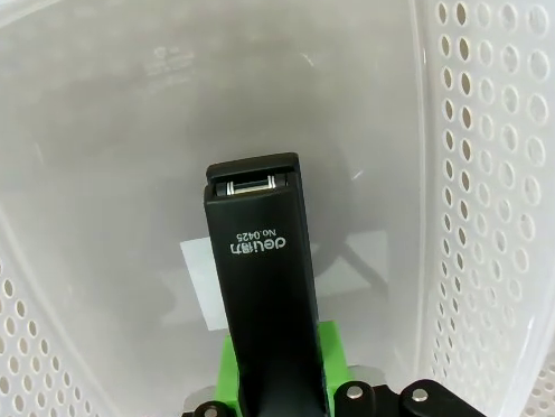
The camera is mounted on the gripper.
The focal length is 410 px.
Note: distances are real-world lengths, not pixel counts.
Judging from the image, how far is pixel (240, 188) from pixel (140, 285)? Roughly is fine.
3 inches
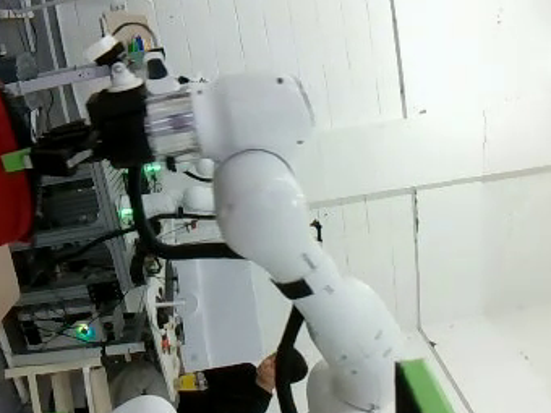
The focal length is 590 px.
Judging from the image, how far is pixel (7, 13) from pixel (13, 52)? Roughly is fine.
13 inches
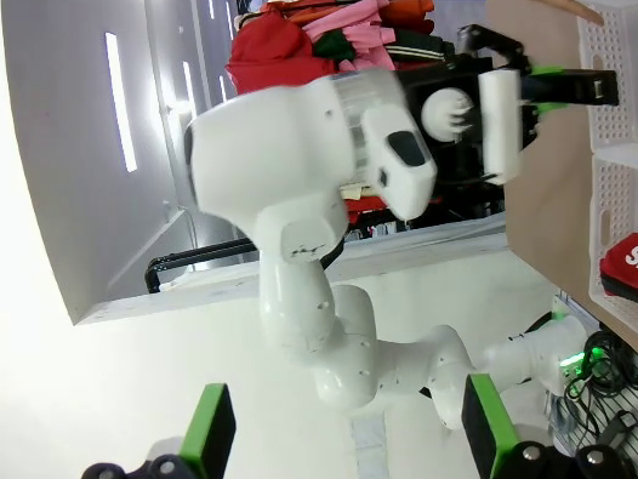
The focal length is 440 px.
Judging from the image, how far is pixel (211, 69) from pixel (637, 166)? Roughly is fine.
236 inches
